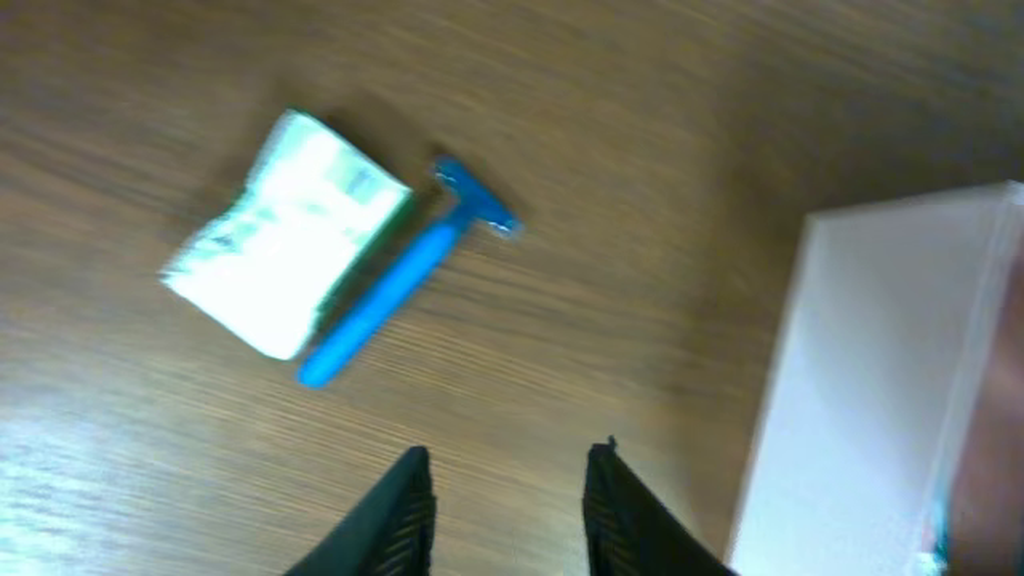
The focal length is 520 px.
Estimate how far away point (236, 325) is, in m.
0.198
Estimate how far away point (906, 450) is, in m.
0.169
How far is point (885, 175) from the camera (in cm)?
24.9
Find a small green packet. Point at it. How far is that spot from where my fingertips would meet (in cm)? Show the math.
Where the fingertips would meet: at (508, 472), depth ≈ 9.5 cm
Small green packet: at (258, 269), depth ≈ 19.6 cm
Ahead = object depth − fingertip depth = 19.6 − 9.5 = 10.1 cm
Right of the fingertips ≈ -9.5 cm
Down from the fingertips ≈ -4.1 cm
Total distance = √(ahead² + right² + down²) = √(10.1² + (-9.5)² + (-4.1)²) = 14.5 cm
